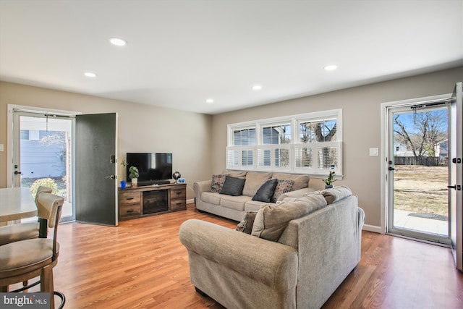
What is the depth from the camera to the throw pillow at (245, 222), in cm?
182.0
